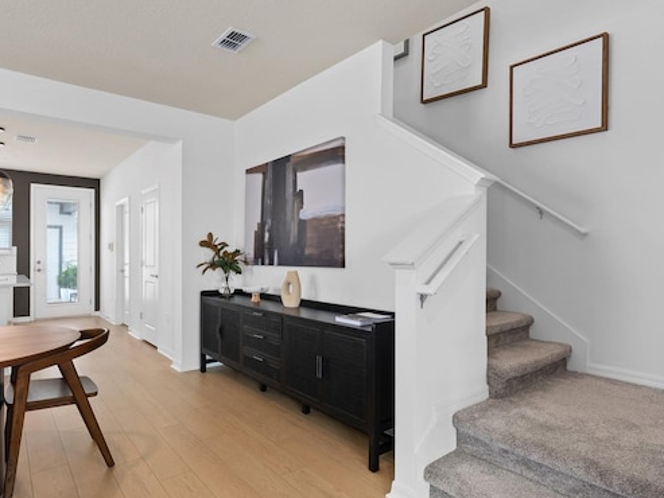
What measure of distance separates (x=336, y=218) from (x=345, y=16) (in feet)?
4.70

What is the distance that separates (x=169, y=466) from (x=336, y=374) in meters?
1.11

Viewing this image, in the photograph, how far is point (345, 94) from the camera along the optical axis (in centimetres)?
345

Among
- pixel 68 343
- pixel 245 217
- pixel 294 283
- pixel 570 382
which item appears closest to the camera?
pixel 68 343

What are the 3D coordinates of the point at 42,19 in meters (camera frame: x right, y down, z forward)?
(-1.88, -1.49, 2.76)

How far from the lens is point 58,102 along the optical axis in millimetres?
3728

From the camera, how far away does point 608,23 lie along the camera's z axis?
9.40 feet

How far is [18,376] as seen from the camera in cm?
209

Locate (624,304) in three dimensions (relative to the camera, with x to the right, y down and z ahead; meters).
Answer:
(1.89, 0.36, 2.86)

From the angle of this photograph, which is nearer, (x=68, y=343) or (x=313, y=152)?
(x=68, y=343)

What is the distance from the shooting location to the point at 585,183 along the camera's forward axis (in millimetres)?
3019

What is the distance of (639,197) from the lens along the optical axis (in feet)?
9.13

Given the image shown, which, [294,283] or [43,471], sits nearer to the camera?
[43,471]

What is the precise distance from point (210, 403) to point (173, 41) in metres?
2.79

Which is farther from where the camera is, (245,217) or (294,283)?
(245,217)

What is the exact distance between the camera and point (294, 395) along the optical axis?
124 inches

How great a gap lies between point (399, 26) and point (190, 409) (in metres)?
3.21

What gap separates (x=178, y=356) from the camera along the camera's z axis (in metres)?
4.54

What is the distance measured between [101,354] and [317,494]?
156 inches

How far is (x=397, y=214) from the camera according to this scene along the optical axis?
299cm

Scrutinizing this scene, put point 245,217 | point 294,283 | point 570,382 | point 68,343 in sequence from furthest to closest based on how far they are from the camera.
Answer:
point 245,217 > point 294,283 > point 570,382 > point 68,343

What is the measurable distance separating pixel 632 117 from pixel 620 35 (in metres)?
0.54

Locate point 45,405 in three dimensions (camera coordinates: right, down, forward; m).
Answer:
(-1.54, 0.84, 2.27)
